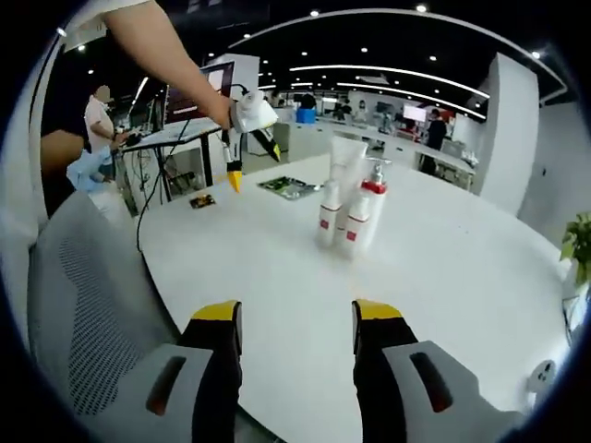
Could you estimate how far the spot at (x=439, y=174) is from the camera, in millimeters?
3086 millimeters.
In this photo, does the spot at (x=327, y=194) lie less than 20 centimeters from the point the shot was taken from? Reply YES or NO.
NO.
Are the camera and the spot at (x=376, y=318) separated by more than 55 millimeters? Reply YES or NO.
YES.
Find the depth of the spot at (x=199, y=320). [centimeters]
7.5 centimeters.
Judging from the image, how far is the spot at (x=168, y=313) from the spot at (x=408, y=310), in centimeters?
33.2 centimeters.
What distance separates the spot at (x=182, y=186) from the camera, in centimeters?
205.3 centimeters.
